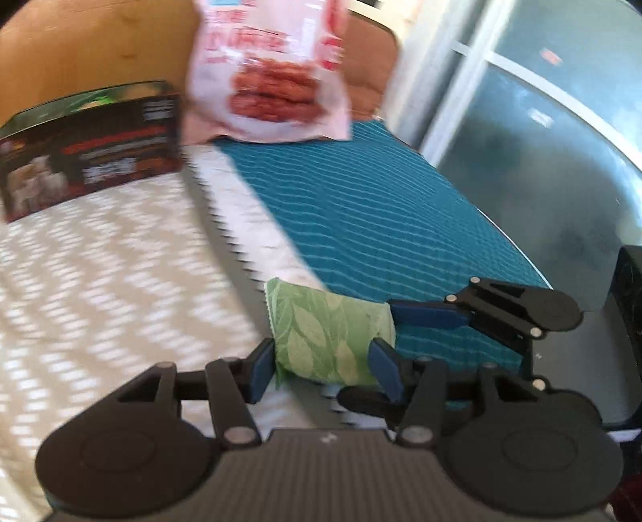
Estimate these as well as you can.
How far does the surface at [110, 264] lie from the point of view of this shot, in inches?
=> Around 6.5 in.
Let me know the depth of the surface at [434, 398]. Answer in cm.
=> About 7.4 cm from the camera.
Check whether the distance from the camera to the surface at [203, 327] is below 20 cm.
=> Yes.
